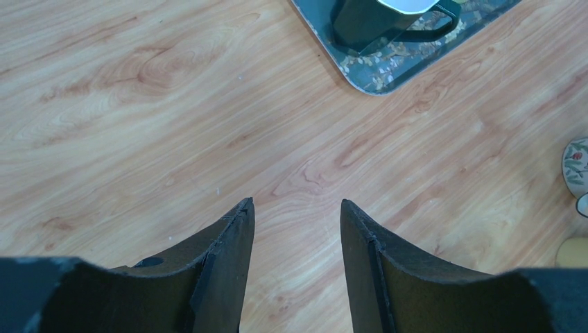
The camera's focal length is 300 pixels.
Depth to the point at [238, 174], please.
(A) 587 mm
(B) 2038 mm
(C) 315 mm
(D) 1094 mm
C
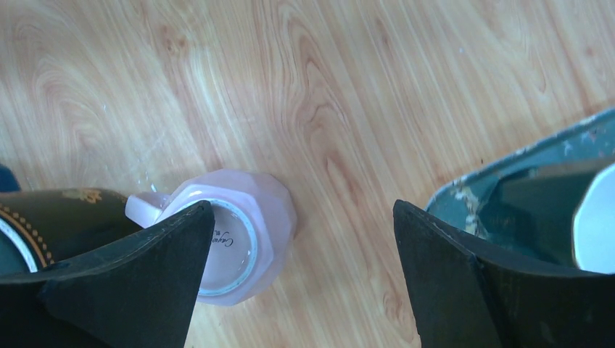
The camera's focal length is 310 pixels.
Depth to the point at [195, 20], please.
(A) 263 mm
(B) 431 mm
A
